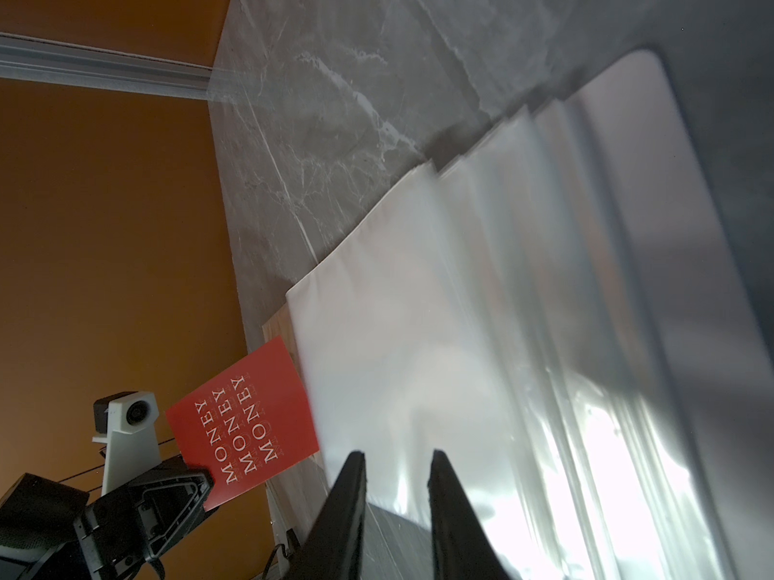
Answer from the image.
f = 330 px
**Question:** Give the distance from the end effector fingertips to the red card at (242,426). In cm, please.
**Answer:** ~23.0 centimetres

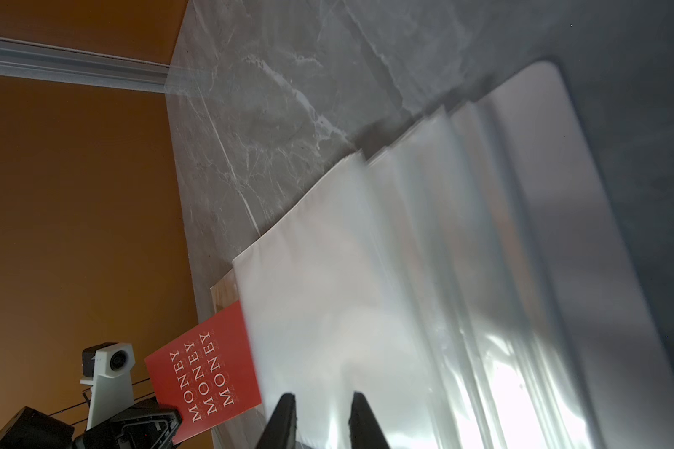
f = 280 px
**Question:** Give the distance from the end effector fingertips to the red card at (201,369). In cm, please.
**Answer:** ~23.9 centimetres

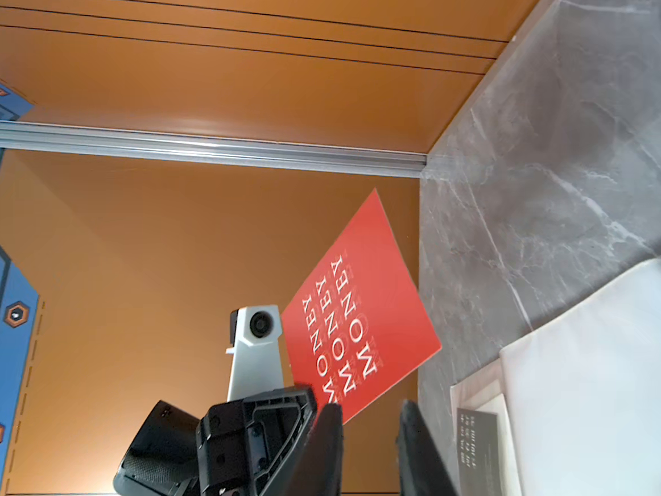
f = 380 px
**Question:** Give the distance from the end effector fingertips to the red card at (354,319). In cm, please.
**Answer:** ~12.9 centimetres

